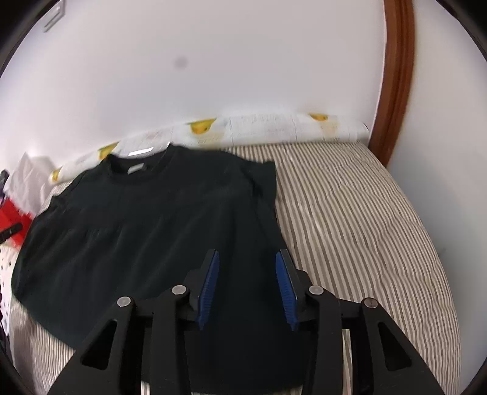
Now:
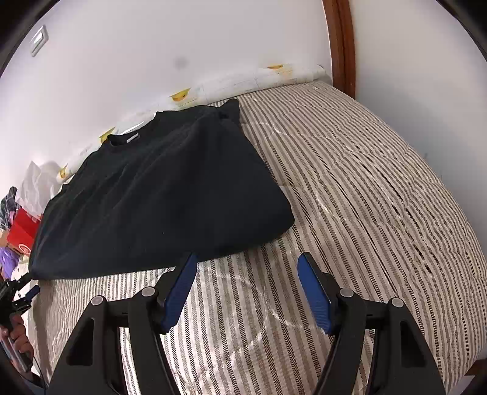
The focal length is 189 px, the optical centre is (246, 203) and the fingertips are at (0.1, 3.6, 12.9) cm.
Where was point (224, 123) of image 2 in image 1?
[257, 207]
